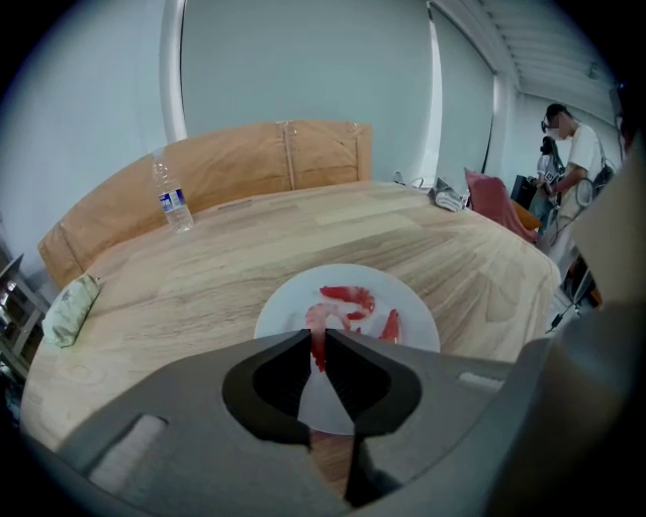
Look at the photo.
Question: Compute the depth of the plate located at (410, 309) in camera coordinates. No need to be exact. Spell it out.
Answer: Thirteen centimetres.

Question: Depth estimate for the spot at (289, 325), please. No need to be exact. Spell it out.
Answer: Thirteen centimetres.

Question: What's the z-distance of the spot at (383, 260) from the camera? No need to be exact. Spell it out.
Answer: Twenty centimetres.

Question: I need the actual distance from the spot at (383, 260) to the plate located at (410, 309), not the on-screen one. No need to be exact. Spell it out.
Answer: Nine centimetres.

Question: From the camera's point of view, is the spot at (405, 188) more than 30 centimetres away? Answer yes or no.
Answer: Yes.

